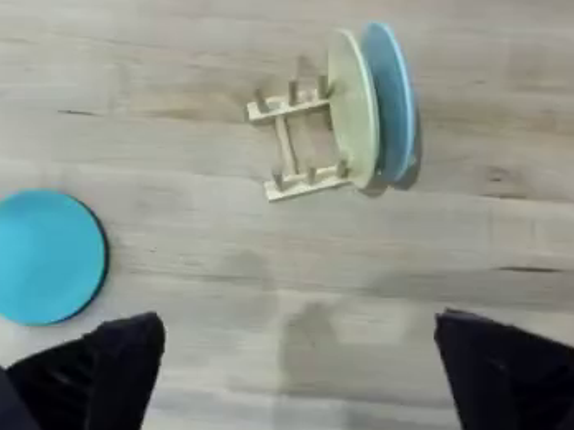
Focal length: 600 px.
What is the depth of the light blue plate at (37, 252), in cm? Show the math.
Physical size ≈ 11.3 cm
Opposite edges: (38, 190), (38, 323)
Apparent size = 323 − 190 = 133 px
Distance from the camera = focal length × physical size / apparent size = 600 × 11.3 / 133 = 51.0 cm
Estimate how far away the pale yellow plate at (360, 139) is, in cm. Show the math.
Physical size ≈ 10.9 cm
Opposite edges: (345, 29), (361, 187)
Apparent size = √((361 − 345)² + (187 − 29)²) = 159 px
Distance from the camera = focal length × physical size / apparent size = 600 × 10.9 / 159 = 41.1 cm
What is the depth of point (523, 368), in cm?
14.8
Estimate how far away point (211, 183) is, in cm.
51.3
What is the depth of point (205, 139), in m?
0.515
